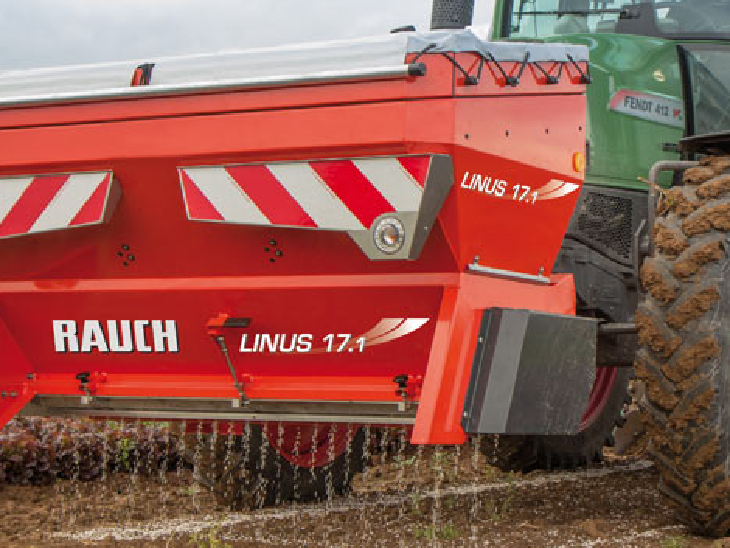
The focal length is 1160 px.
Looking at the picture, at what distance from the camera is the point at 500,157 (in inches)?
156

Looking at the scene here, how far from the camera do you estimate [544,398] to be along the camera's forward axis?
4.03 metres

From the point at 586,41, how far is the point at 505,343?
206cm

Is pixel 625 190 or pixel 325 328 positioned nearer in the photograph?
pixel 325 328

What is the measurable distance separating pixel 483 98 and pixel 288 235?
0.82 metres

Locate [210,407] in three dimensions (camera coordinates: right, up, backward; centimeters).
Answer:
(-58, -51, -439)

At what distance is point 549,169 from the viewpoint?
4.20 meters

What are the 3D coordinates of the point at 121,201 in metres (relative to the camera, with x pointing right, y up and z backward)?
(-0.88, 0.27, -4.21)

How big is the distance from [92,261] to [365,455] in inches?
75.9

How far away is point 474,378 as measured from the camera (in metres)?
3.82

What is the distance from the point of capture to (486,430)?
12.5 ft

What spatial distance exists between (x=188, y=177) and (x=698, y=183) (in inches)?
76.6

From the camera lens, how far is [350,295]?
409cm

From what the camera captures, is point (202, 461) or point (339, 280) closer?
point (339, 280)

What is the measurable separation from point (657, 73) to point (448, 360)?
218 centimetres

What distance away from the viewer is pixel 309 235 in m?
4.03

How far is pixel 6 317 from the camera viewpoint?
15.0ft

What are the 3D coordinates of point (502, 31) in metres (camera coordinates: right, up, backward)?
(0.70, 1.24, -5.94)

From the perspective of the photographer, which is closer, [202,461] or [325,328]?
[325,328]

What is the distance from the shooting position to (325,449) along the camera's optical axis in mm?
5638

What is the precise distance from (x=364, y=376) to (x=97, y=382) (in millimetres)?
1109
